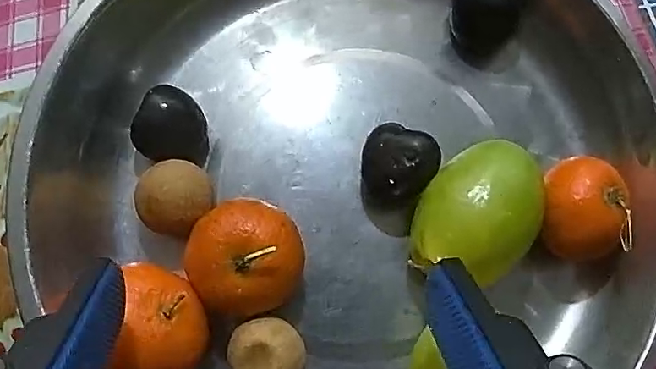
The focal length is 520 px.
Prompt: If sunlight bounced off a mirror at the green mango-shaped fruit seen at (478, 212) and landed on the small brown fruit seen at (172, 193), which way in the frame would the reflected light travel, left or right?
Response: Left

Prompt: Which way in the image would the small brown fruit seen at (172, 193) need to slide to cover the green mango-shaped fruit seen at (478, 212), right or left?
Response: Right

